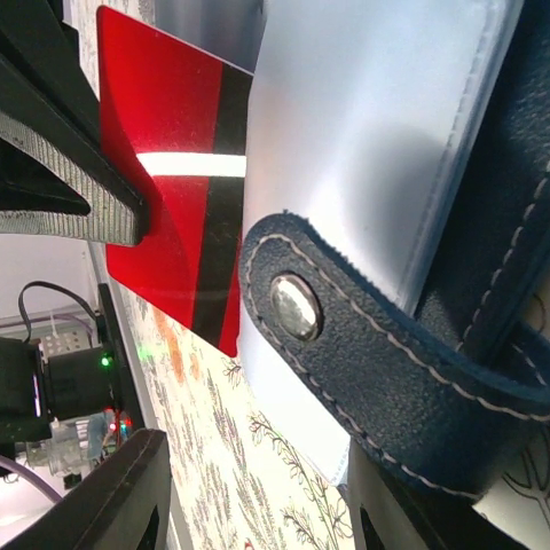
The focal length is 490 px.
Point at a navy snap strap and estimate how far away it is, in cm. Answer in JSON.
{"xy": [441, 415], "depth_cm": 5.4}
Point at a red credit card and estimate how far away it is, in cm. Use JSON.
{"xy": [171, 91], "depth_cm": 10.9}
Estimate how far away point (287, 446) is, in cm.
14.2
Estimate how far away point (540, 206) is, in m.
0.055
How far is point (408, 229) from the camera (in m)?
0.066
